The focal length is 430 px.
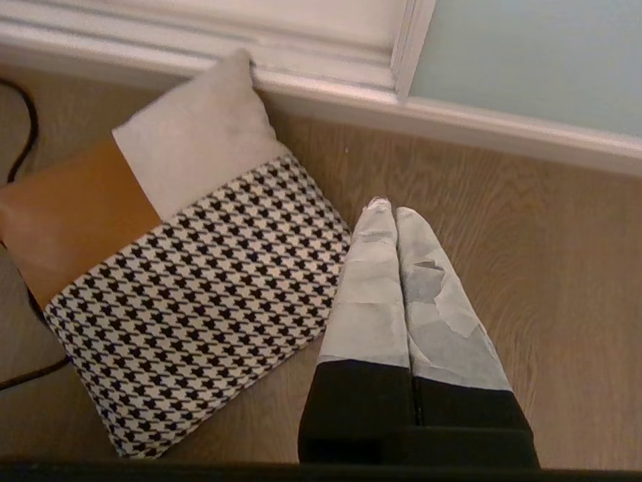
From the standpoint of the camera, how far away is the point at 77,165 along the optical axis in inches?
23.23

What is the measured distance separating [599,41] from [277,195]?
0.434 meters

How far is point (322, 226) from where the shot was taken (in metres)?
0.596

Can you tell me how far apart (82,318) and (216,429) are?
240 millimetres

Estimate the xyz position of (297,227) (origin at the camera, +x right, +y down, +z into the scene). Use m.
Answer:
(-0.029, -0.018, 0.586)

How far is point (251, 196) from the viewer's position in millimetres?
583

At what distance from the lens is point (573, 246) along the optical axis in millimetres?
686

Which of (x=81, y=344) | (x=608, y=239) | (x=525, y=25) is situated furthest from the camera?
(x=608, y=239)

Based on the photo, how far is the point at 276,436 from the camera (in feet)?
2.058

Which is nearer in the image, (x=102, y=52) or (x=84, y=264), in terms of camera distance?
(x=84, y=264)

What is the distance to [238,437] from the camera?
2.060 feet

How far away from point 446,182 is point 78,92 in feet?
2.097

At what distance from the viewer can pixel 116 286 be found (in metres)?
0.548

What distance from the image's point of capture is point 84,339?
550 millimetres

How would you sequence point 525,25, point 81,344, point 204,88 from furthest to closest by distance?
point 204,88, point 81,344, point 525,25

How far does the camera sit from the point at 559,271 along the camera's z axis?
677 millimetres

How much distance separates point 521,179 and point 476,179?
0.261 feet

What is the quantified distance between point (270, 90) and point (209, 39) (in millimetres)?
123

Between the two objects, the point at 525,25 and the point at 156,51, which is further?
the point at 156,51

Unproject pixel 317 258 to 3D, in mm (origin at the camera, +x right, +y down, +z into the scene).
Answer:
(-3, 23, 582)

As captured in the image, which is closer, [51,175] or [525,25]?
[525,25]

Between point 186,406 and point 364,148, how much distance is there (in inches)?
18.40

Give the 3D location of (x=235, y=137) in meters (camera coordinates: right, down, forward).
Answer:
(-0.114, -0.140, 0.599)
